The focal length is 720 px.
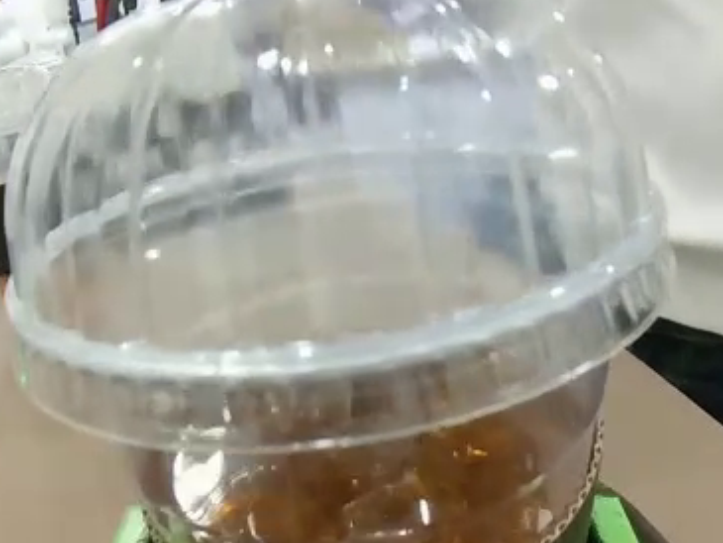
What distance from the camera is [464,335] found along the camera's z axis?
0.243 ft

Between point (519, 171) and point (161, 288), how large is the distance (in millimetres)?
44

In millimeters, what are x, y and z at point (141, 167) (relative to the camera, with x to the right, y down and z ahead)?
(-27, -13, 84)

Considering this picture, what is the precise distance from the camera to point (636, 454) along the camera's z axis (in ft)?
0.873

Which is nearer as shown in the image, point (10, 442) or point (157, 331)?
point (157, 331)

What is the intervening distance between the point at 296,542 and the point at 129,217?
0.044m

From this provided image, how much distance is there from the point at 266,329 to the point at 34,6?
9.059 ft

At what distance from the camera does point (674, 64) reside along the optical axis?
1.096 ft

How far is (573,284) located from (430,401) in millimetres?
22

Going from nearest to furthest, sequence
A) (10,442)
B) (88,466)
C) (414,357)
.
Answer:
(414,357) < (88,466) < (10,442)

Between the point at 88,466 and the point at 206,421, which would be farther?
the point at 88,466

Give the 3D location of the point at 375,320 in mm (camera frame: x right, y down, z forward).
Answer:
(1, 5, 76)

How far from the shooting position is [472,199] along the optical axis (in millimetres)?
81

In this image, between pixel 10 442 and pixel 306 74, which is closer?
pixel 306 74

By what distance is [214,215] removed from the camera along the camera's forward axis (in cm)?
8.2

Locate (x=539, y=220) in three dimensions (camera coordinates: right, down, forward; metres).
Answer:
(0.021, -0.006, 0.082)

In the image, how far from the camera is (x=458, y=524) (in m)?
0.084

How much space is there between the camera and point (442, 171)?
0.268 feet

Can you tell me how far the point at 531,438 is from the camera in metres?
0.085

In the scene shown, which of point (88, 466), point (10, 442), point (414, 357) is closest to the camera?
point (414, 357)

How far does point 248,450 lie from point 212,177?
0.032 metres

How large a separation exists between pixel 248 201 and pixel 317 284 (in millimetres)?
13

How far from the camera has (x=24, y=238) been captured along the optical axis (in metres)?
0.088
